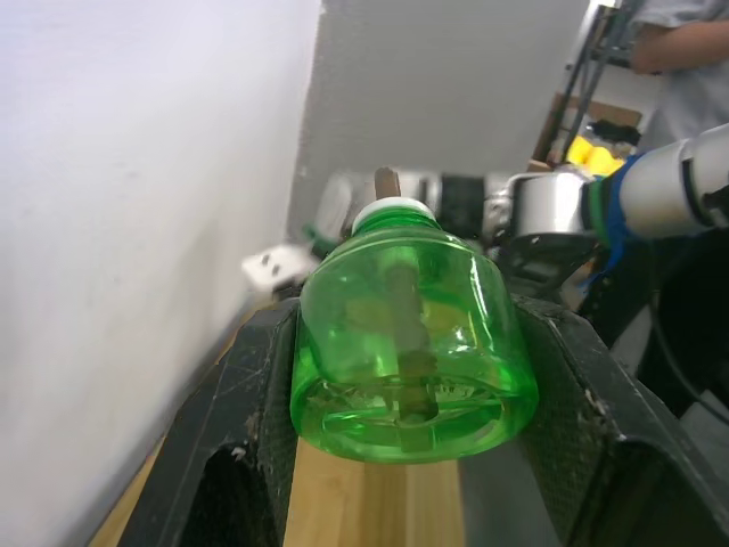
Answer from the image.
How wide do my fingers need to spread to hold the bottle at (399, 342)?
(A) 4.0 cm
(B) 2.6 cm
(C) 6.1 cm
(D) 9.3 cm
A
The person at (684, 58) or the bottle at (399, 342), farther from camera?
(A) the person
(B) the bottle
A
